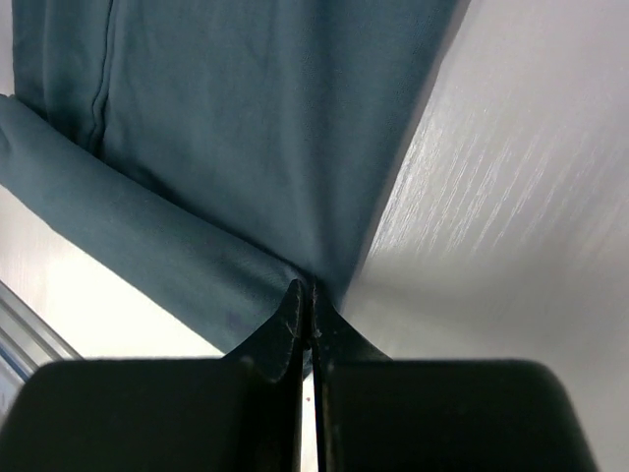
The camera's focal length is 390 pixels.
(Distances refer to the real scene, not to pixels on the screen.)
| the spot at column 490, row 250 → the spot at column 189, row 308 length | 5 inches |
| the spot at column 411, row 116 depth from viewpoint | 5 inches |
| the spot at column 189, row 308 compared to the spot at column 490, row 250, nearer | the spot at column 490, row 250 |
